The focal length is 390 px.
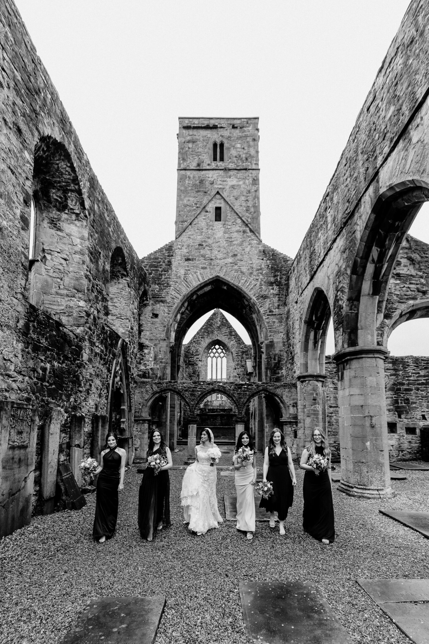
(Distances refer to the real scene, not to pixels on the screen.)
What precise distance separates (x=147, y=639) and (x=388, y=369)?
44.0 feet

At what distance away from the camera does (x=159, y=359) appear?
15758 millimetres

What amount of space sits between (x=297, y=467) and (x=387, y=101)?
1022 centimetres

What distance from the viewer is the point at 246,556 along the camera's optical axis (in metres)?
4.53

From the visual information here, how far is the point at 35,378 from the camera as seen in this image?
238 inches

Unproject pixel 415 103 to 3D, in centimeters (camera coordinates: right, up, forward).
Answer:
(294, 319, 570)

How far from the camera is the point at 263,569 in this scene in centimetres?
411

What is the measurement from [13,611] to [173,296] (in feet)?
44.8

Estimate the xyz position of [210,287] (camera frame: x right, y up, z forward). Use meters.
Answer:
(-0.17, 1.49, 17.05)

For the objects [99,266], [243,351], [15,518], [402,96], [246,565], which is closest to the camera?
[246,565]

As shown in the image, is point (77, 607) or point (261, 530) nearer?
point (77, 607)

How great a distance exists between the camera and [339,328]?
8938 millimetres

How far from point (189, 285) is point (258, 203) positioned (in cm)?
768

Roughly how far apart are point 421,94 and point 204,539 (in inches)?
269

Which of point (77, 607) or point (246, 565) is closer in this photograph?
point (77, 607)

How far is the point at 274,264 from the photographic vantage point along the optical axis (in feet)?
54.7

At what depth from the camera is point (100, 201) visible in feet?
32.1

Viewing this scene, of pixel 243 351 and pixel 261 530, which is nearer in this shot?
pixel 261 530

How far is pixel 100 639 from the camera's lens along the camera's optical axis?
2.82m

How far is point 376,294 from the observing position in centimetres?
846

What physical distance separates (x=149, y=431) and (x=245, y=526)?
30.7 feet

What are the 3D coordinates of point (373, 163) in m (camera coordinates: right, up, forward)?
(3.02, 3.01, 7.41)

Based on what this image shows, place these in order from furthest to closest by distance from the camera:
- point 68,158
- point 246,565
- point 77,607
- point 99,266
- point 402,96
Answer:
1. point 99,266
2. point 68,158
3. point 402,96
4. point 246,565
5. point 77,607
